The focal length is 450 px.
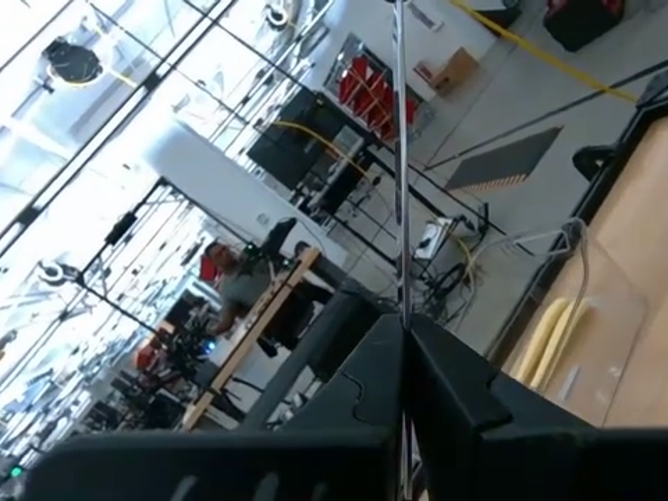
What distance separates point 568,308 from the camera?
0.47 metres

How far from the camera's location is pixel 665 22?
2.72 m

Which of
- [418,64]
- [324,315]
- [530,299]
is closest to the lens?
[530,299]

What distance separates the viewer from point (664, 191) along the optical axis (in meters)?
0.48

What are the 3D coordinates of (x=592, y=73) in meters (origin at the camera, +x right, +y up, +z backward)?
(1.914, 1.318, -3.180)

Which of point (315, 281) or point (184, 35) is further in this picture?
point (184, 35)

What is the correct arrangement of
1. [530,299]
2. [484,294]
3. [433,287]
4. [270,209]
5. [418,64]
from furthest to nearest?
[418,64] > [270,209] > [433,287] > [484,294] > [530,299]

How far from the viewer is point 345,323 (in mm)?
2554

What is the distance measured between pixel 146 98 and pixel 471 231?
2773 millimetres

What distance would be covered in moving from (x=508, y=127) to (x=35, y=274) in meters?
4.06

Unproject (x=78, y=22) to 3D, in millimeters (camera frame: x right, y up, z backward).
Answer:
(-1823, 1633, -3375)

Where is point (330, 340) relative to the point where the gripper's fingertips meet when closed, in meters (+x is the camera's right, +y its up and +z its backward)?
(-0.034, -0.485, -2.436)

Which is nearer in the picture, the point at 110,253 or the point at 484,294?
the point at 484,294

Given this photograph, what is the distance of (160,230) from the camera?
367.2 cm

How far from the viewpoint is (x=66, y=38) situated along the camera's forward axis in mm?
3314

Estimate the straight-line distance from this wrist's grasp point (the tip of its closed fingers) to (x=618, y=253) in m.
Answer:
0.48

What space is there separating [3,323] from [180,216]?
161.2 centimetres

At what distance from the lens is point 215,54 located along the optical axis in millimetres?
4024

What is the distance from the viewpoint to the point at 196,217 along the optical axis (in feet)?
12.17

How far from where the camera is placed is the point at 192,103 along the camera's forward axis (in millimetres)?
3951

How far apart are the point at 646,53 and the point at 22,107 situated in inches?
161.93

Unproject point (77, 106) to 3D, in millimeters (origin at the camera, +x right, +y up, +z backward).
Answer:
(-1884, 1062, -3470)

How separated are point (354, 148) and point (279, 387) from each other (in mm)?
1594

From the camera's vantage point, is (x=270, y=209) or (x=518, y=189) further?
(x=270, y=209)

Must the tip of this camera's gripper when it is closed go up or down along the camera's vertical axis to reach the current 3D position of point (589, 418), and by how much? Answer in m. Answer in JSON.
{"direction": "down", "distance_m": 0.128}

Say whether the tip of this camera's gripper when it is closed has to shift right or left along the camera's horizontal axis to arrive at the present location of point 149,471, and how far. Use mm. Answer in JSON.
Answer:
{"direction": "left", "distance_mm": 34}

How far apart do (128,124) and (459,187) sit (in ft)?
9.04
